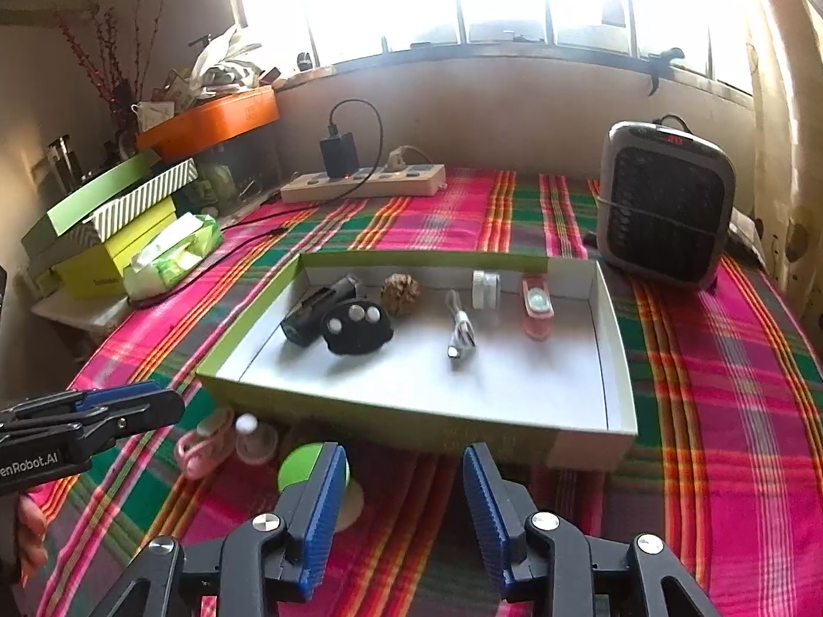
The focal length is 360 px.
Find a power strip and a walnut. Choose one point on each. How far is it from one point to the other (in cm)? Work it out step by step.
Power strip: at (418, 178), depth ≈ 43.4 cm
Walnut: at (398, 292), depth ≈ 24.7 cm
Offset across the image ≈ 19.6 cm
Depth offset = 43.4 - 24.7 = 18.7 cm
Straight-line distance = √(offset across the image² + depth offset²) = √(19.6² + 18.7²) = 27.1 cm
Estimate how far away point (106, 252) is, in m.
0.36
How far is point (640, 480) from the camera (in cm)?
14.9
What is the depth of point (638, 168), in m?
0.20
